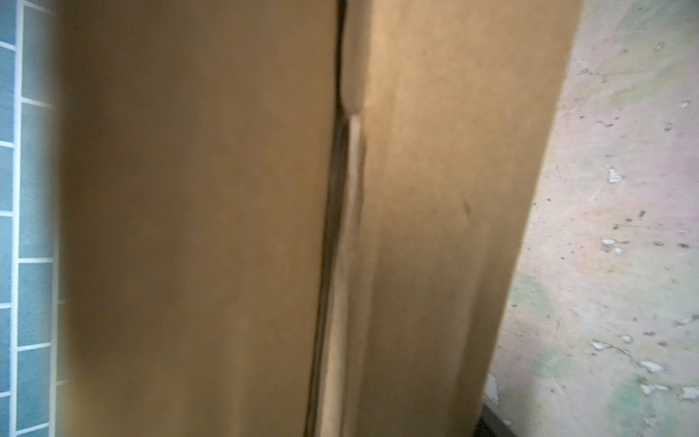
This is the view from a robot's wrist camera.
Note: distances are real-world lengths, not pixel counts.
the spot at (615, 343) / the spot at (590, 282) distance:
3 centimeters
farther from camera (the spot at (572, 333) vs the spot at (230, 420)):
The spot at (572, 333)
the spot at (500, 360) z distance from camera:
15 centimeters
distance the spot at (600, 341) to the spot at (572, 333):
1 centimeter
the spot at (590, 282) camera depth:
12 centimeters
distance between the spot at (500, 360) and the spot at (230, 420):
16 centimeters
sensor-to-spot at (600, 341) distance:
12 centimeters
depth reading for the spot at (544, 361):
14 centimeters
